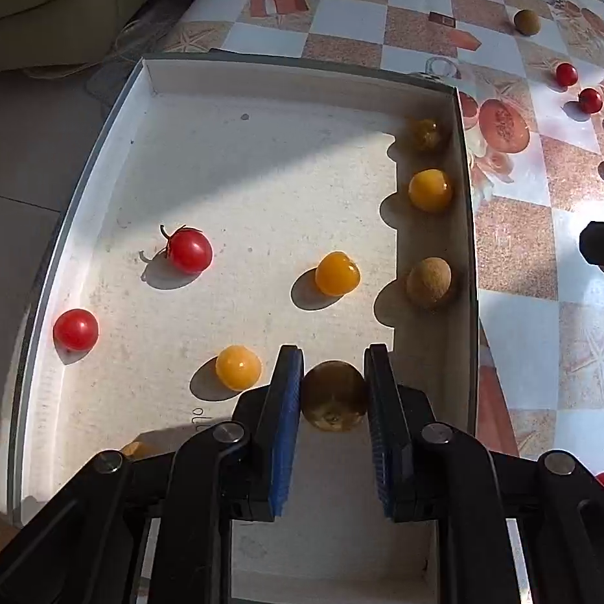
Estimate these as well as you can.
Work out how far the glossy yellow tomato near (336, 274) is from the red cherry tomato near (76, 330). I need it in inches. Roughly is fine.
5 in

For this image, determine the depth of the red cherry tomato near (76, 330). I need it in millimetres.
165 mm

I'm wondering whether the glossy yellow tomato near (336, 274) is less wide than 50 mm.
yes

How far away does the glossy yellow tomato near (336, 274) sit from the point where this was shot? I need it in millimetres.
189 mm

